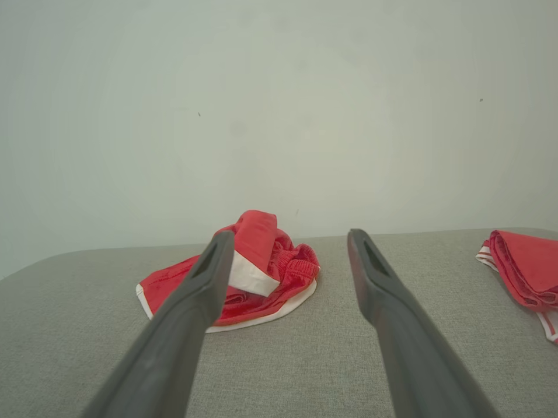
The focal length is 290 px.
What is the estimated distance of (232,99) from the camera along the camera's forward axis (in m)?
0.639

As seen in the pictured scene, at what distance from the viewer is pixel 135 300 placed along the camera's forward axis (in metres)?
0.394

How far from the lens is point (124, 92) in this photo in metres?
0.694

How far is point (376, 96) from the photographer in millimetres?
569

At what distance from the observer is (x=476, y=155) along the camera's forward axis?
1.810 feet

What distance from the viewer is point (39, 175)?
829mm

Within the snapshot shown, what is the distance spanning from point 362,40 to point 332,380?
577mm

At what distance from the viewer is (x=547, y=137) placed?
0.509 metres

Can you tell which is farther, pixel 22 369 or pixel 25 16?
pixel 25 16

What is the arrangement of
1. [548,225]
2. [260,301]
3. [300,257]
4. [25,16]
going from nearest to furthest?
[260,301] → [300,257] → [548,225] → [25,16]

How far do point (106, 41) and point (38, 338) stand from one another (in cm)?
62.1

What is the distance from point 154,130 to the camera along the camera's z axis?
27.75 inches

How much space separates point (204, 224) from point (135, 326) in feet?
1.389

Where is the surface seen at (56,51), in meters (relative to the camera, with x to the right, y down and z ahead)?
(-0.515, -0.366, 0.702)

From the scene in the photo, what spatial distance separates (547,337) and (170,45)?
0.778 m

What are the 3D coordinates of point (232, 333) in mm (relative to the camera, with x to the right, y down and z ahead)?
(-49, 134, 298)

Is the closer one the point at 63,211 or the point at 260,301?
the point at 260,301

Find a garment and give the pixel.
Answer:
(253, 274)
